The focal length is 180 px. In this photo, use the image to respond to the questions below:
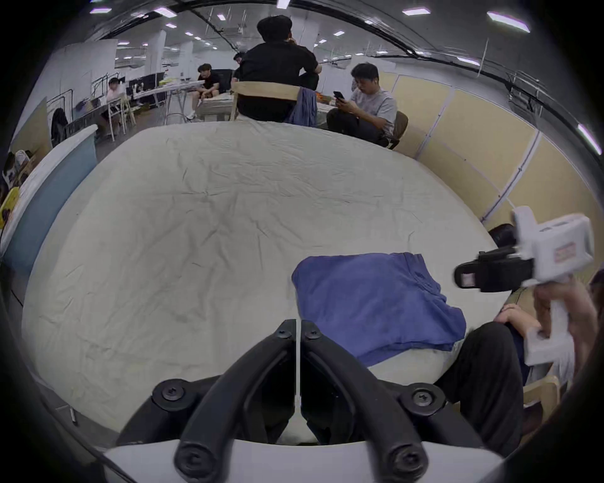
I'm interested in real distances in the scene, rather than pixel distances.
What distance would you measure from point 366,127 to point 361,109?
0.503 ft

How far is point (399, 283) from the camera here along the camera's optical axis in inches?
10.50

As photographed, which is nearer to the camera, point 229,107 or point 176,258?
point 176,258

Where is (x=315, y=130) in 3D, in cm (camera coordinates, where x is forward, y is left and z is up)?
(88.1, -7.8, 63.4)

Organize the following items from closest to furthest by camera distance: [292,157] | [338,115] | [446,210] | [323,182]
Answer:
[323,182] < [292,157] < [446,210] < [338,115]

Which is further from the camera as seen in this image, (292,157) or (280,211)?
(292,157)

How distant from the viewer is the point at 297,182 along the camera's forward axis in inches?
17.68

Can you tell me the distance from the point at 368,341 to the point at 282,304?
12.9 cm

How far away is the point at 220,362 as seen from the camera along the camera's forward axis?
170 mm

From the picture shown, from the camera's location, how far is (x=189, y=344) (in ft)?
0.567

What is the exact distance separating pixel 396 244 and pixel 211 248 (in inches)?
15.18

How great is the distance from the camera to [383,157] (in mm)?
843

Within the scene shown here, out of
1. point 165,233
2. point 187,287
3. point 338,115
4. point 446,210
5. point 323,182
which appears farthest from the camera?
point 338,115

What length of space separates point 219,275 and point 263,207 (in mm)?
173

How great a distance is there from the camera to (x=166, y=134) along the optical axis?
548mm

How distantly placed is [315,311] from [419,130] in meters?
2.180

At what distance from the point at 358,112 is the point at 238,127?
3.085 ft

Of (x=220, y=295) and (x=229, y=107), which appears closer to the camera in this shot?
(x=220, y=295)

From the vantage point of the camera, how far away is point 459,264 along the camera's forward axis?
1.325 ft

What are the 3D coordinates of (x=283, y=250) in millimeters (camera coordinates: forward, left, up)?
(302, 31, -14)

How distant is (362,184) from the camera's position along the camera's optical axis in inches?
21.10

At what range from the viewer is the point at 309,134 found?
79.3 centimetres

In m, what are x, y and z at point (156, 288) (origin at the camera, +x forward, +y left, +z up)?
(0.202, 0.216, -0.068)
